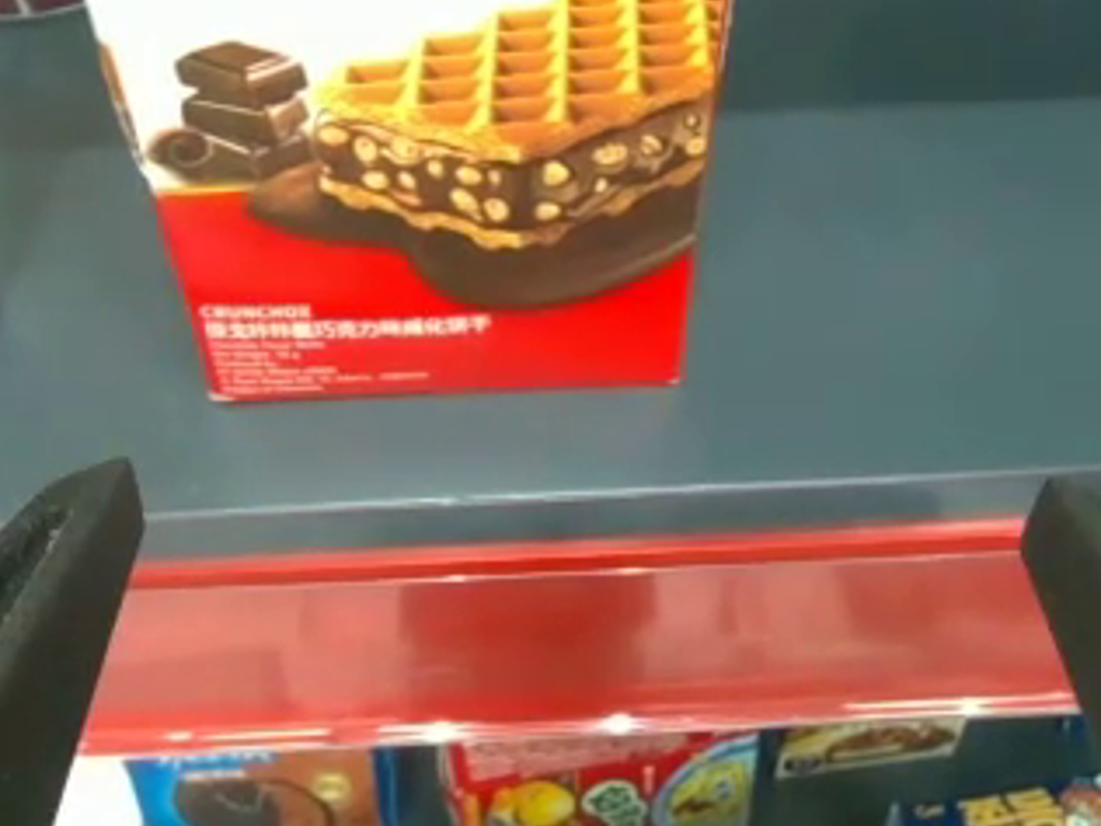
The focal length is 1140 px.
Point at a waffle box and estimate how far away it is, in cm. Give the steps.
Pixel: (416, 102)
Endpoints: (141, 167), (705, 167)
Span in pixels = 705 - 141 = 564 px
True span: about 9.7 cm
Depth = focal length * true span / span in pixels = 1140 * 9.7 / 564 = 19.6 cm
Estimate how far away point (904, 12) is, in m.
0.322
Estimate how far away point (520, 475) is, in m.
0.215
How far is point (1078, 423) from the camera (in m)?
0.219
